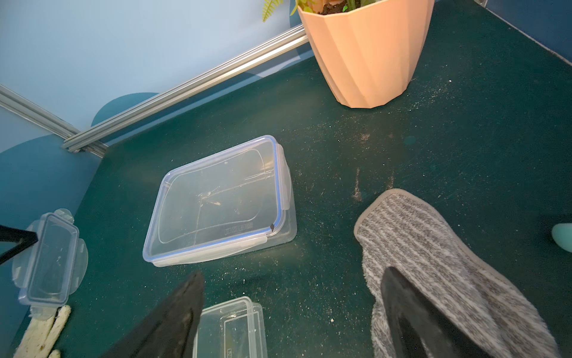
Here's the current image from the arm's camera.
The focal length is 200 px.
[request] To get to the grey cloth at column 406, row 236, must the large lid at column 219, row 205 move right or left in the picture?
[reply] Right.
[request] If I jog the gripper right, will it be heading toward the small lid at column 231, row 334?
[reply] No.
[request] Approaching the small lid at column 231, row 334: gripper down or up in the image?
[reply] Down.
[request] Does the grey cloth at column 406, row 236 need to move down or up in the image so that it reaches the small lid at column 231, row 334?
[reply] Down.
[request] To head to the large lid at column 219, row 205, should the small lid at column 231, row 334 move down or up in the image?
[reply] Up.
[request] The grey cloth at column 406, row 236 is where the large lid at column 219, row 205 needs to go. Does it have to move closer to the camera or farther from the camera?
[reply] Closer.
